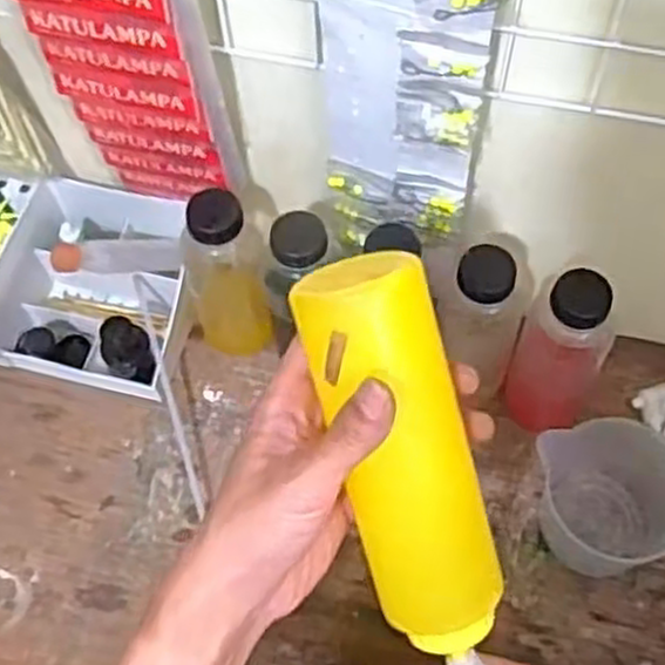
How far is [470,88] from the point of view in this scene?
50.8 cm

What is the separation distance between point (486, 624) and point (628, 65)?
1.063 feet

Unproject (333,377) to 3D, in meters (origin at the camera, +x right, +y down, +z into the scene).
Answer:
(0.001, 0.019, 0.386)

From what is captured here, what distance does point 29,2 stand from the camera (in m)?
0.53

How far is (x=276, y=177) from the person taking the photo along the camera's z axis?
712 millimetres

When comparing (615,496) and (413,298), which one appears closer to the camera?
(413,298)

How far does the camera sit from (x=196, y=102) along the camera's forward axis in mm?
585

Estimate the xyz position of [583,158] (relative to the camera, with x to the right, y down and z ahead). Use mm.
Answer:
(184, -127, 648)

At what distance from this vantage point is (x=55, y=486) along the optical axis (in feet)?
2.49

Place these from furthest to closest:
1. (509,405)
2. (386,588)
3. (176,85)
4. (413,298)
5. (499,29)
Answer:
(509,405), (176,85), (499,29), (386,588), (413,298)

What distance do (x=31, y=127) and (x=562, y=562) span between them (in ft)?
1.75

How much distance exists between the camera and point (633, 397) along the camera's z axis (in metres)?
0.77

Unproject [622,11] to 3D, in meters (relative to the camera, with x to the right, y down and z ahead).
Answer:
(0.159, -0.176, 0.480)

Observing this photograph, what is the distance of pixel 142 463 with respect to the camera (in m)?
0.76

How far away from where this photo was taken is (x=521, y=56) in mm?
527

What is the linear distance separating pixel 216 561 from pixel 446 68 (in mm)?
292

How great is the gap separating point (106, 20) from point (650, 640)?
582 mm

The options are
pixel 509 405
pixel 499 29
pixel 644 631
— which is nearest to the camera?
pixel 499 29

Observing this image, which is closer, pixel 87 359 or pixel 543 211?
pixel 543 211

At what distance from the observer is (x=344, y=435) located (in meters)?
0.38

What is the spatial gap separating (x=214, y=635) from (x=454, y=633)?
0.12 metres

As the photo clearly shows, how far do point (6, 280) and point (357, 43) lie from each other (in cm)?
39.0

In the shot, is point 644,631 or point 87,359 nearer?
point 644,631
